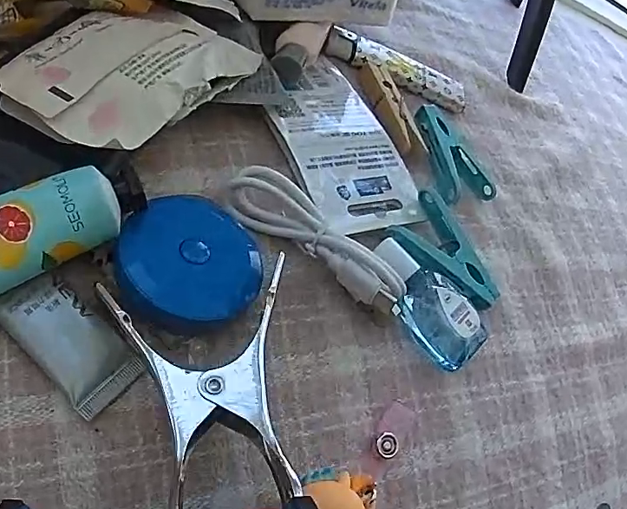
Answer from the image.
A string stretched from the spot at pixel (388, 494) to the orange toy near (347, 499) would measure three centimetres.
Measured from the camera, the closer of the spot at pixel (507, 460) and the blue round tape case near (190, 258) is the blue round tape case near (190, 258).
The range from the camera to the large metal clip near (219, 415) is sixteen centimetres.
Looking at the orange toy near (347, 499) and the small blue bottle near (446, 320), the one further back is the small blue bottle.
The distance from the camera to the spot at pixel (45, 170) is sixteen centimetres.
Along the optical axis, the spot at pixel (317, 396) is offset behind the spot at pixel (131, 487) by four centimetres.
